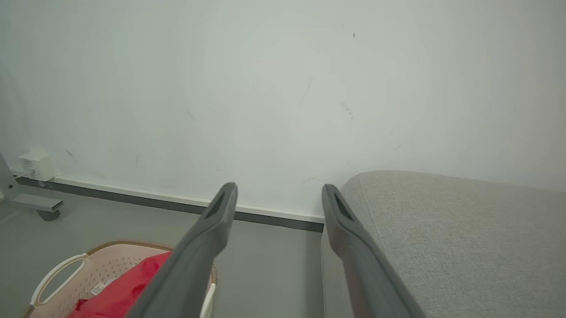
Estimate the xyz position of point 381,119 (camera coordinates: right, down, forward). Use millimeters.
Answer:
(260, -144, 551)

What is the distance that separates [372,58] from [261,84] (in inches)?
10.62

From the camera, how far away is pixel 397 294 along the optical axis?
5.5 centimetres

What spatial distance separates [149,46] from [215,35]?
0.178m

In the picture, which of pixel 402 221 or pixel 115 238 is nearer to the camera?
pixel 402 221

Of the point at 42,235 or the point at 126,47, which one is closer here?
the point at 126,47

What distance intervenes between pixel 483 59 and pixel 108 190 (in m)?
1.183

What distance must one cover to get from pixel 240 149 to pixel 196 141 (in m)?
0.135

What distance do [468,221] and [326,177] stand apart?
382mm

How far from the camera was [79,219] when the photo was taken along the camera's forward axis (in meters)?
0.710

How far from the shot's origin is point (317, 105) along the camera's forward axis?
55.3cm

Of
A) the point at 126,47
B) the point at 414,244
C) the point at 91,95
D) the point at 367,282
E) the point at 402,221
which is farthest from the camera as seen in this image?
the point at 91,95

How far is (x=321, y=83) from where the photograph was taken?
52.5 cm

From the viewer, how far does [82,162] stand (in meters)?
0.740

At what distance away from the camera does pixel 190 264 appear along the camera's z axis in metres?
0.065

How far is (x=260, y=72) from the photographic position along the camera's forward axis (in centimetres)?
53.1

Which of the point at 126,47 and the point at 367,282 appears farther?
the point at 126,47

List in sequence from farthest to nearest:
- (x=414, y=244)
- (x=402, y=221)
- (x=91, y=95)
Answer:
(x=91, y=95) > (x=402, y=221) > (x=414, y=244)

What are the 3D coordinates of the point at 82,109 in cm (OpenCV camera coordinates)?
(-61.0, -20.2, 63.6)

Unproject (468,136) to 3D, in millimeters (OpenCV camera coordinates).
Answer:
(490, -101, 542)

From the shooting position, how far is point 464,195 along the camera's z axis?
0.363m

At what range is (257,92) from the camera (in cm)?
55.4
